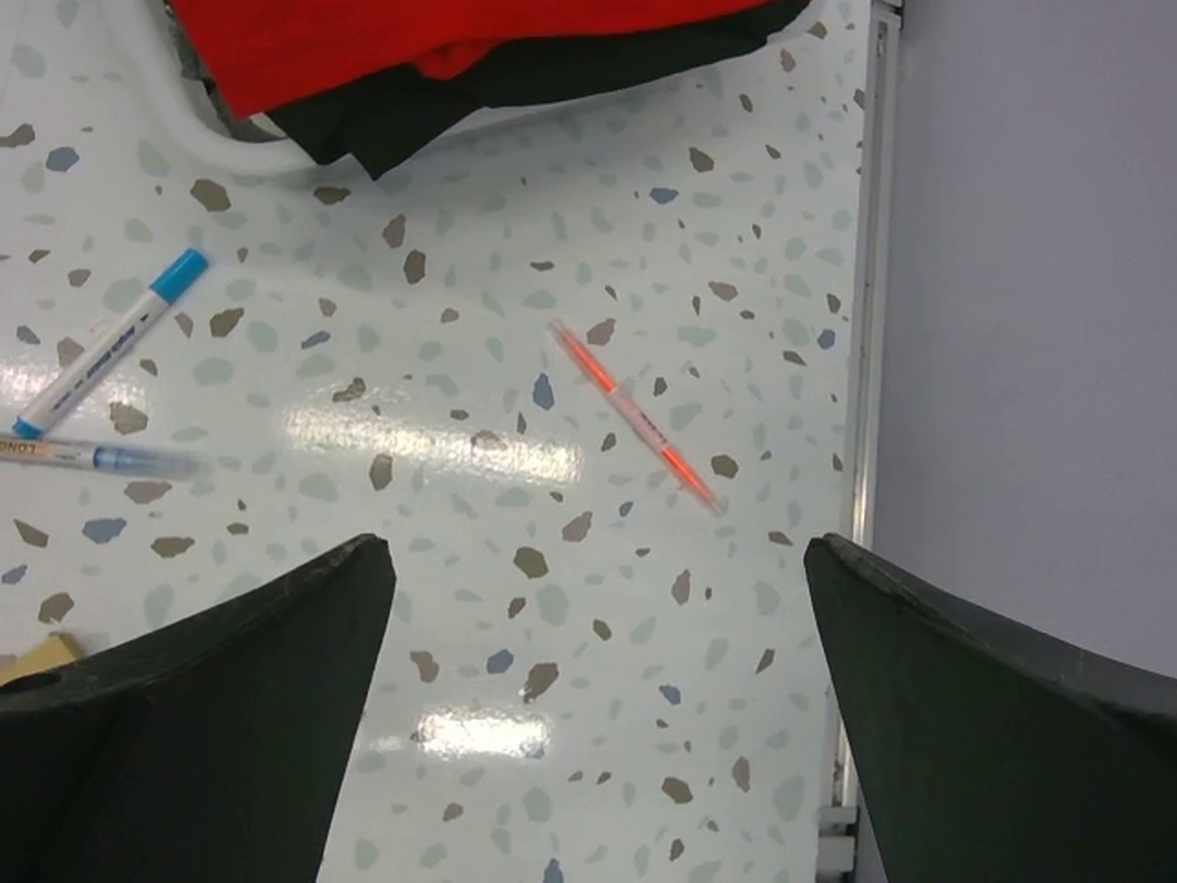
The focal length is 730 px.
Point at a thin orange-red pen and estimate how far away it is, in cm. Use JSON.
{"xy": [635, 416], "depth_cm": 43.9}
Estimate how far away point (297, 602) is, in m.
0.102
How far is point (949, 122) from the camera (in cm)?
52.3
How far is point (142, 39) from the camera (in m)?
0.291
